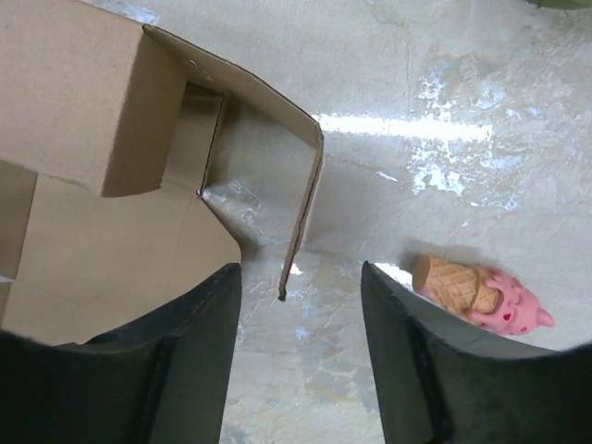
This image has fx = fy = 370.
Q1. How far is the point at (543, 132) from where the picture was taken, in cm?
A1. 20.4 cm

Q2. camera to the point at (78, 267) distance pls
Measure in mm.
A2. 237 mm

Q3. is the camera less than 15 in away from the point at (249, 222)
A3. Yes

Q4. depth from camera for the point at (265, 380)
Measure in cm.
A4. 24.2 cm

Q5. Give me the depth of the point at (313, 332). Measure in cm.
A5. 23.4 cm

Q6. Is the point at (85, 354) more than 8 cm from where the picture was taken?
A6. No

